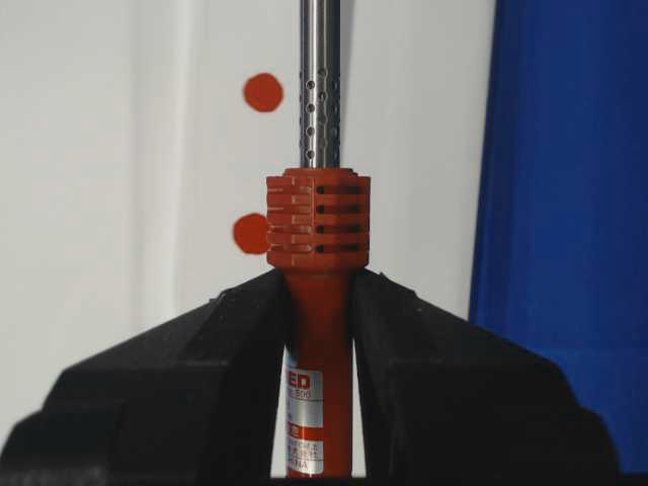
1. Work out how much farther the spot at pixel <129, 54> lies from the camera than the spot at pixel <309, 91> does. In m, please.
about 0.141 m
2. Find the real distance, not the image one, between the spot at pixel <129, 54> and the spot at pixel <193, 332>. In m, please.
about 0.219 m
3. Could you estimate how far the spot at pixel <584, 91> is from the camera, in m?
about 0.330 m
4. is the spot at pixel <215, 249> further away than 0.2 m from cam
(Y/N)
Y
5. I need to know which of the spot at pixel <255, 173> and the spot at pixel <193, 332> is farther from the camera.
the spot at pixel <255, 173>
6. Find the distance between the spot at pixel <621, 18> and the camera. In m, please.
about 0.328 m
